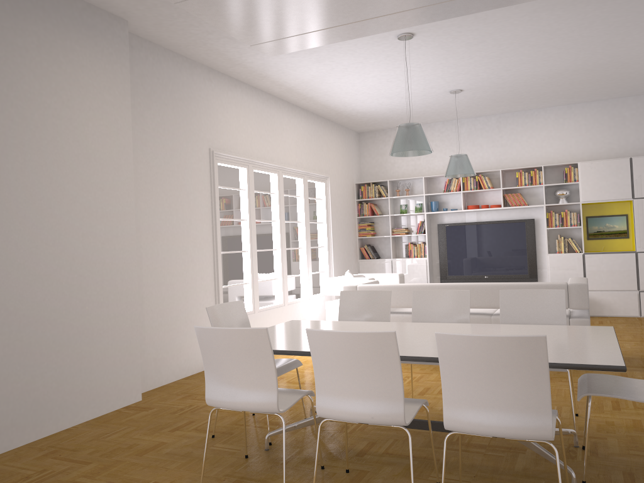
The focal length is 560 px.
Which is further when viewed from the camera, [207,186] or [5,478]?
[207,186]

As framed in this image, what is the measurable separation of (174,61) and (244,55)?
0.77 meters

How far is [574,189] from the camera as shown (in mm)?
9261

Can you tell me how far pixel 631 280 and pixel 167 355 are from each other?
7.04 m

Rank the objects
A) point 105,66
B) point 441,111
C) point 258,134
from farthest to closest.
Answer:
1. point 441,111
2. point 258,134
3. point 105,66

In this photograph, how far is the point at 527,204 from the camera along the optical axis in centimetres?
937

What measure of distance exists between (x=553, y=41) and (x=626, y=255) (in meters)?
4.08

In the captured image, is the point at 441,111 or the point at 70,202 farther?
the point at 441,111

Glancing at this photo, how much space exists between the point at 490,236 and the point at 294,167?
12.4ft

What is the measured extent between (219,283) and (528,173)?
19.0 feet

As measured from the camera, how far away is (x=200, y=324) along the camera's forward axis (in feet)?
20.3

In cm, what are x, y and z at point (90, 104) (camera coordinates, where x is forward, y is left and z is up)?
(473, 196, 107)

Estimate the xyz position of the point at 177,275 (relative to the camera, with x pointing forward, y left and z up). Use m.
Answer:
(5.90, 1.53, -0.49)

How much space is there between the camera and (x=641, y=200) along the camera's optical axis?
858 centimetres

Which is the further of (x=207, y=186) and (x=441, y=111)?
(x=441, y=111)

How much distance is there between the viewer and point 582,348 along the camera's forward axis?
3026 millimetres

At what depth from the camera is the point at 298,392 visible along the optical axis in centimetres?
330

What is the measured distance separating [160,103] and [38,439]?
333cm

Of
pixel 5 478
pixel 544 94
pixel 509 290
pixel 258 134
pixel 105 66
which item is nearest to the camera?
pixel 5 478

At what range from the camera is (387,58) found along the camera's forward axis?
656 centimetres

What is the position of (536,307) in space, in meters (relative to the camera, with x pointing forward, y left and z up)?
(4.25, -1.63, -0.59)

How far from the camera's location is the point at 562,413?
418cm

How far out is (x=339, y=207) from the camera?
391 inches
